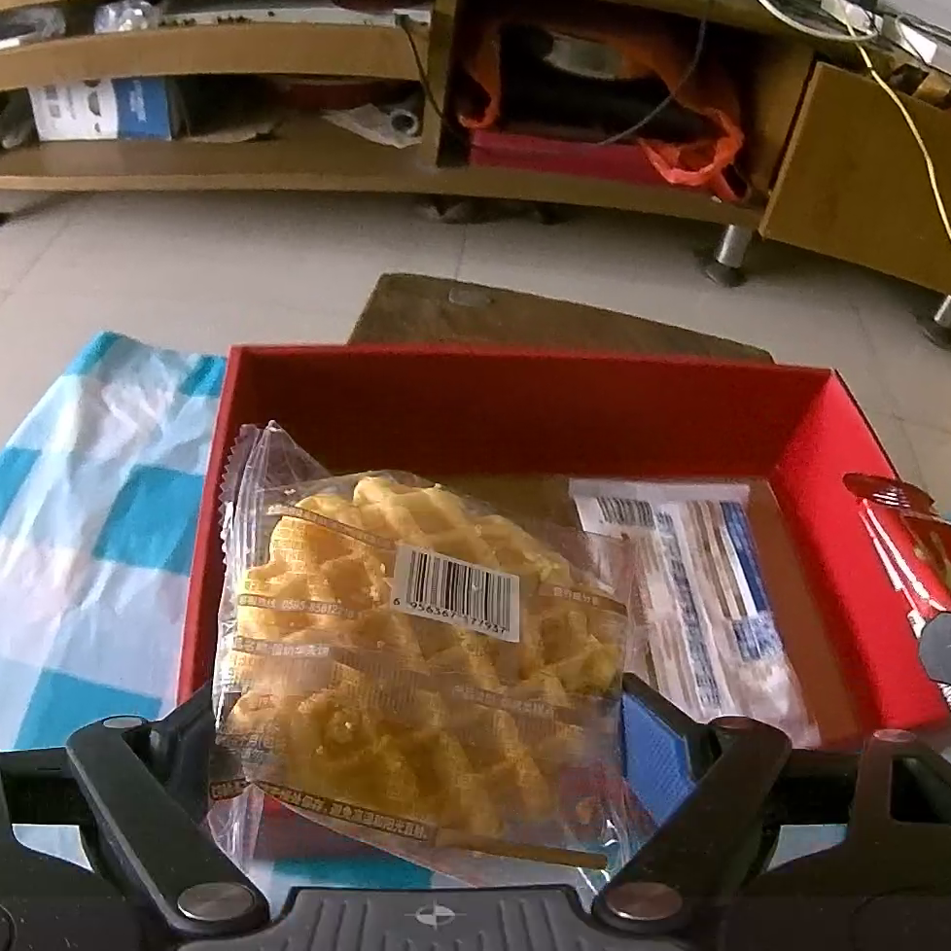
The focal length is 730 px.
object width the waffle packet at 422,658 ... 8cm.
sensor-to-waffle packet at 422,658 distance ... 13cm.
spatial distance the blue-and-white checked cloth at 44,615 to the waffle packet at 422,658 ... 21cm.
distance camera to the red box at 416,407 ... 31cm.
viewer distance to the blue-and-white checked cloth at 44,615 ... 27cm.
